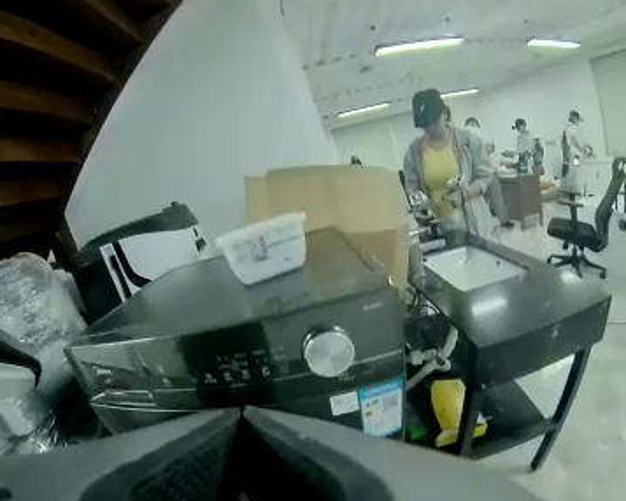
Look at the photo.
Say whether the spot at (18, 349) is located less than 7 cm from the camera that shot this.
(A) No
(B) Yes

(A)

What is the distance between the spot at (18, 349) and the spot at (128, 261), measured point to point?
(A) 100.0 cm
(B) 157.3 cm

(A)

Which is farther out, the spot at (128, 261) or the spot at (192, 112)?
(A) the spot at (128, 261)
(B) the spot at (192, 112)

(B)

